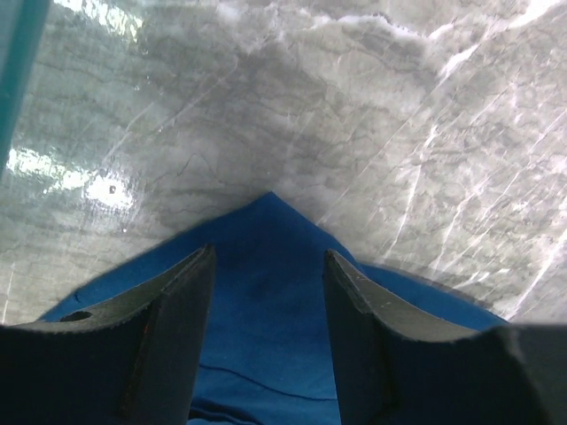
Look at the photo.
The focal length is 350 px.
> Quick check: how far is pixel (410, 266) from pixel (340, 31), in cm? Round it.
about 13 cm
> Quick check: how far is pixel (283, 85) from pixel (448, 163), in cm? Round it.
about 9 cm
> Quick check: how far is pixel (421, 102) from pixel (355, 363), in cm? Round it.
about 12 cm
